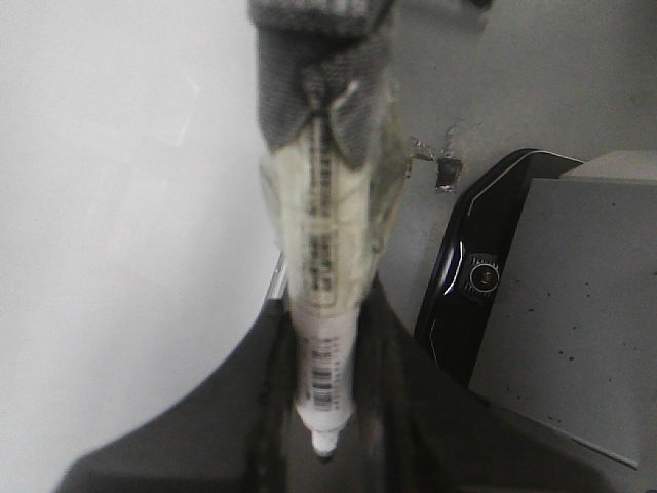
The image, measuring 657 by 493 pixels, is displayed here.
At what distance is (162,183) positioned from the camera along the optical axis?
0.304 metres

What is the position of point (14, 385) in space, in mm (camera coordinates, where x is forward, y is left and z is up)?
(266, 165, -85)

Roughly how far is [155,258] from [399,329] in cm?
24.1

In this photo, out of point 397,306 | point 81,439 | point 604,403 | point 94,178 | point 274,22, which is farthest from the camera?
point 397,306

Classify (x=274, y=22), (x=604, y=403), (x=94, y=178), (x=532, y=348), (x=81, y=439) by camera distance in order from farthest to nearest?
1. (x=532, y=348)
2. (x=604, y=403)
3. (x=81, y=439)
4. (x=94, y=178)
5. (x=274, y=22)

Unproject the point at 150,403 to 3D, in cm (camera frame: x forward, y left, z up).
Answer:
(33.7, 11.9, -11.9)

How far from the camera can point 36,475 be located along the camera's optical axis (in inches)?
11.26

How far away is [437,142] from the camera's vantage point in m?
1.089

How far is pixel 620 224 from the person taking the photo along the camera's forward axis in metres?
0.622

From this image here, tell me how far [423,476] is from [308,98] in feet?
0.177

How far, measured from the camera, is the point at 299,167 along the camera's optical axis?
85 mm

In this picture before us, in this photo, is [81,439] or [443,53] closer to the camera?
[81,439]

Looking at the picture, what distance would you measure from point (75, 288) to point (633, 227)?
0.592 m

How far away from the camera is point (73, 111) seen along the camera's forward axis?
0.843ft

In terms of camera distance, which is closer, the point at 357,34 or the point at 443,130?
the point at 357,34

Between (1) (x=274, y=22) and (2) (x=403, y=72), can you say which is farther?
(2) (x=403, y=72)

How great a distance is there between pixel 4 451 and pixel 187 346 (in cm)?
11.6

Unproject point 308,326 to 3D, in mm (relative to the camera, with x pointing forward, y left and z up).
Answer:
(108, 4, -22)

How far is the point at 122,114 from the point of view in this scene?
0.276m

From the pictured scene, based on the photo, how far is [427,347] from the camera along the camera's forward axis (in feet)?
3.203

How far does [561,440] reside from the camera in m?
0.632

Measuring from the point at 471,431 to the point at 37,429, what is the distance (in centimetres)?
29.1

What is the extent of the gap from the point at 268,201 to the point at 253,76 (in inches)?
10.18
